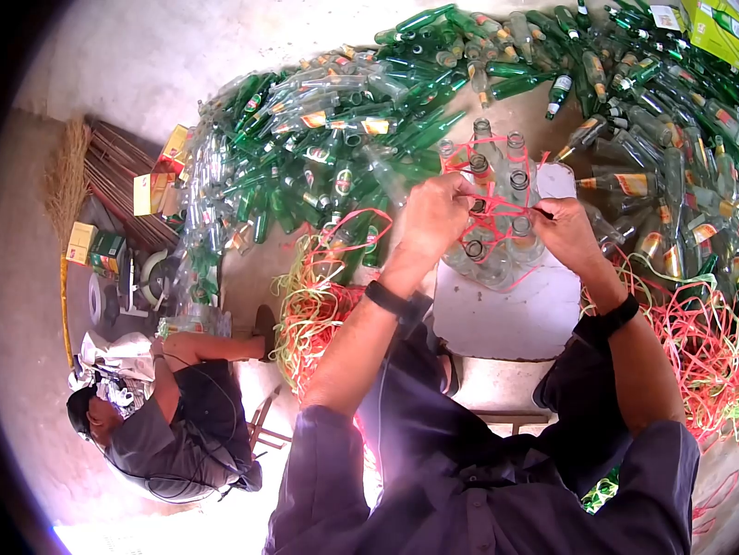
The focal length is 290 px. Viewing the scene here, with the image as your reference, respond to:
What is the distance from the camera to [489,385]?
0.744 meters

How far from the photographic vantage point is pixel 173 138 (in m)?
1.464

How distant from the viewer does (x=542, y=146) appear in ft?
2.423

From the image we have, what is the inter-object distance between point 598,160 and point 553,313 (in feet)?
1.954

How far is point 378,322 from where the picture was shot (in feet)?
1.026

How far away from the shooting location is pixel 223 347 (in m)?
0.997

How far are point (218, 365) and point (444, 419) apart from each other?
0.852 metres

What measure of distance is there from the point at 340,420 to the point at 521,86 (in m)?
1.113

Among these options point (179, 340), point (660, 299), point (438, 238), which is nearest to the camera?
point (438, 238)

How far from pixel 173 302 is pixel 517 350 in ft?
7.360

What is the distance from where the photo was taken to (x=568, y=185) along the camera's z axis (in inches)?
19.80

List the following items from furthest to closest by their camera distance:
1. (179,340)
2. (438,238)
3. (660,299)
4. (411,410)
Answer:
(179,340) > (660,299) > (411,410) > (438,238)

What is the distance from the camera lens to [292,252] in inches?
48.64

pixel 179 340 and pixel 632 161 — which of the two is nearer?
pixel 632 161

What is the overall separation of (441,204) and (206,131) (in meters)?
1.877

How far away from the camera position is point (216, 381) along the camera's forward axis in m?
0.839

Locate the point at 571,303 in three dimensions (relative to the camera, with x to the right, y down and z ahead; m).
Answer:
(0.411, 0.054, 0.478)

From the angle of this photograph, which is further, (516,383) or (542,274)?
(516,383)

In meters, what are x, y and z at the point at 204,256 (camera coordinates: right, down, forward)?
(-1.041, -0.131, 1.572)

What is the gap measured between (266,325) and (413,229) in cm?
104.8

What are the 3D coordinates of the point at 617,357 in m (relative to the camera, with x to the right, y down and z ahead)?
(0.287, 0.097, 0.229)

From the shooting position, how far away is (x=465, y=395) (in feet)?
2.523

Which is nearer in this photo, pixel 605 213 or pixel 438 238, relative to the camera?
pixel 438 238
